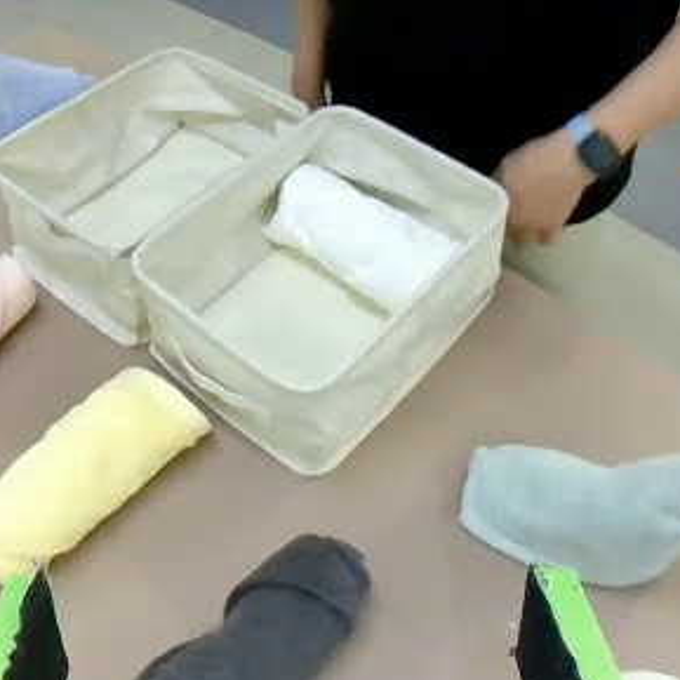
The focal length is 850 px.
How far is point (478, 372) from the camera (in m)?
0.784
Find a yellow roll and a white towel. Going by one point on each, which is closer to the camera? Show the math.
Yellow roll: at (102, 452), depth ≈ 67.7 cm
White towel: at (358, 236), depth ≈ 78.6 cm
Compare the depths: 67.7 < 78.6
Closer to the camera: yellow roll
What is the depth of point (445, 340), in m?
0.769
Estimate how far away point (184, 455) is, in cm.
74.7
